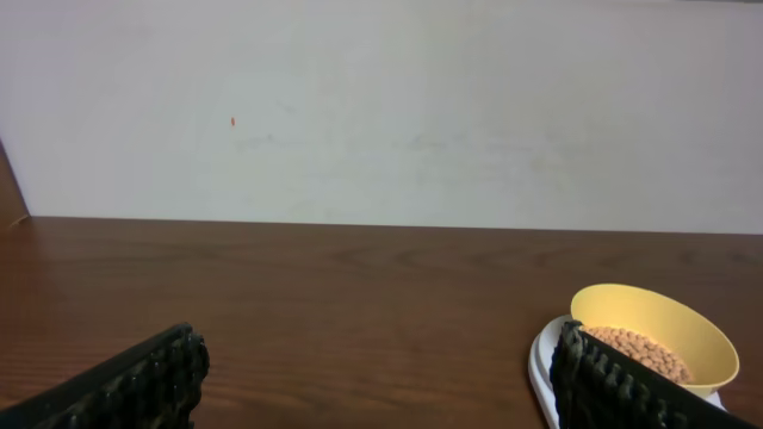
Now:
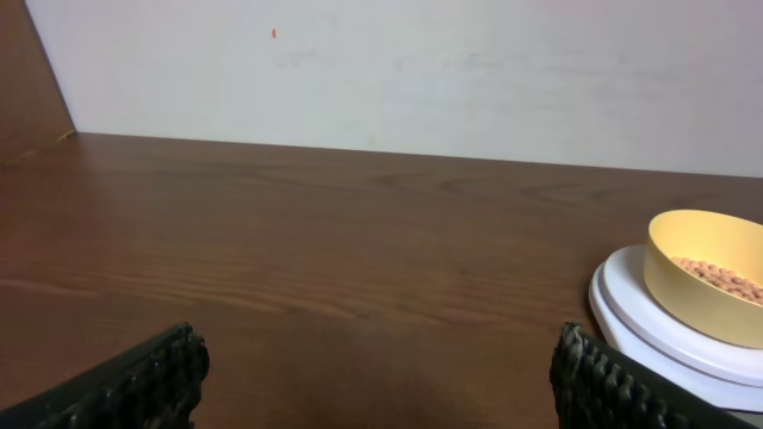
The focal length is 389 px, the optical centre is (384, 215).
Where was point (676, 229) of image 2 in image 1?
[596, 301]
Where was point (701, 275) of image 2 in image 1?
[619, 345]
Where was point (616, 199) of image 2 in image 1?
[555, 262]
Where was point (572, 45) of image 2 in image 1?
[505, 126]
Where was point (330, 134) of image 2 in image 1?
[289, 209]
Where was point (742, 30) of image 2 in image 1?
[641, 113]
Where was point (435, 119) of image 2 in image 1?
[388, 193]
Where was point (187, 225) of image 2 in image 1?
[146, 317]
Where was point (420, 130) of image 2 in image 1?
[374, 203]
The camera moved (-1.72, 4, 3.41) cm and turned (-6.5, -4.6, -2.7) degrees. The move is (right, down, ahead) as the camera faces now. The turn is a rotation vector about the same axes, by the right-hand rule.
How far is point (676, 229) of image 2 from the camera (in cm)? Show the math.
Same point in image 1: (596, 301)
Lens distortion: small
With the camera's turn undone = (596, 301) rotated by (6.5, 4.6, 2.7) degrees = (630, 269)
Disparity in x = 630 - 676 = -46 px
Pixels from centre = 630 - 384 = 246 px
Depth = (focal length * move right - pixels from centre * move ahead) / disparity = (389 * (-1.72) - 246 * 3.41) / (-46) = (-669.08 - 838.86) / (-46) = -1507.94 / (-46) = 32.8 cm
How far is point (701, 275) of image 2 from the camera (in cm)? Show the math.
Same point in image 1: (619, 345)
Lens distortion: small
With the camera's turn undone = (619, 345) rotated by (6.5, 4.6, 2.7) degrees = (649, 315)
Disparity in x = 649 - 701 = -52 px
Pixels from centre = 649 - 384 = 265 px
Depth = (focal length * move right - pixels from centre * move ahead) / disparity = (389 * (-1.72) - 265 * 3.41) / (-52) = (-669.08 - 903.65) / (-52) = -1572.73 / (-52) = 30.2 cm
